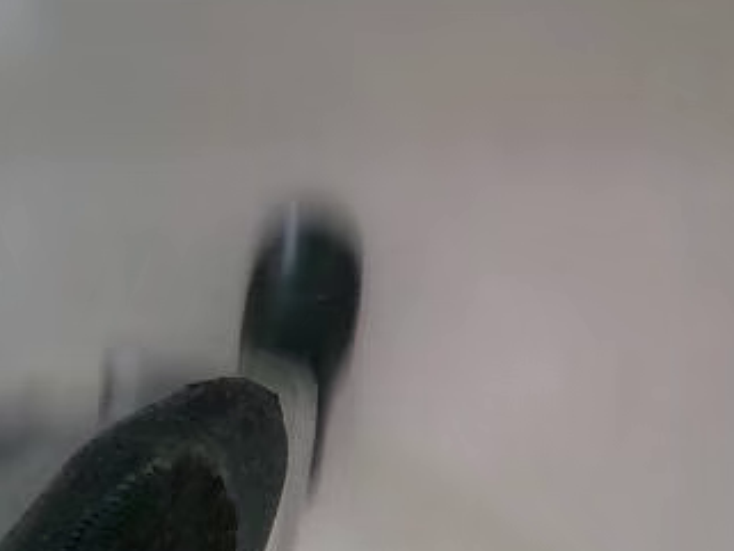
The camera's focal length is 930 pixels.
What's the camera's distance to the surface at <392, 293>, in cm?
62.3
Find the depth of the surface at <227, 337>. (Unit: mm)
642
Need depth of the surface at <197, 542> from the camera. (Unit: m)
0.081
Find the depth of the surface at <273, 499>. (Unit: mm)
100
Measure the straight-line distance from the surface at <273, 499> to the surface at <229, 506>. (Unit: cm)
1.3
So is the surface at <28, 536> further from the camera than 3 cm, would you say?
Yes.
